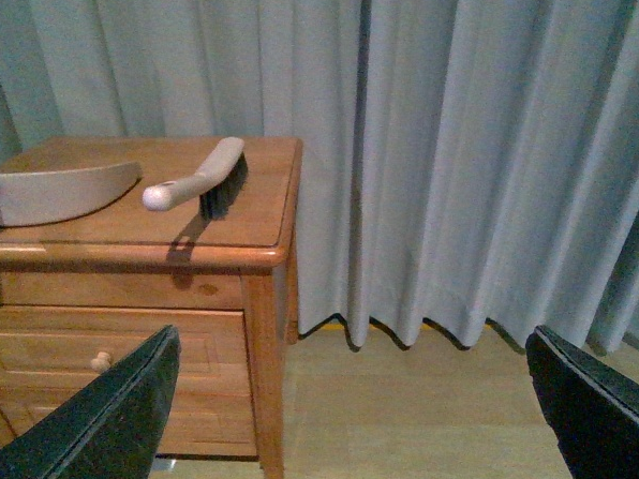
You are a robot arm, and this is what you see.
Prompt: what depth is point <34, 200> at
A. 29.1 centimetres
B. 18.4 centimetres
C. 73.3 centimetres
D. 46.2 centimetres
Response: D.

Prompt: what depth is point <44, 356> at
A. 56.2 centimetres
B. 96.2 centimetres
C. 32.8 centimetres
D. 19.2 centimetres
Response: A.

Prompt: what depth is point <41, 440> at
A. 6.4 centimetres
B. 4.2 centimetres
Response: A.

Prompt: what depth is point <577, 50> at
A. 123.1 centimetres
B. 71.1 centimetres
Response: B.

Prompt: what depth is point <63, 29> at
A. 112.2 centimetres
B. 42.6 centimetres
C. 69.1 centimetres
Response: C.

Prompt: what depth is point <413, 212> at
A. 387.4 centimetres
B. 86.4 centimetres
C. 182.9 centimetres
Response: B.

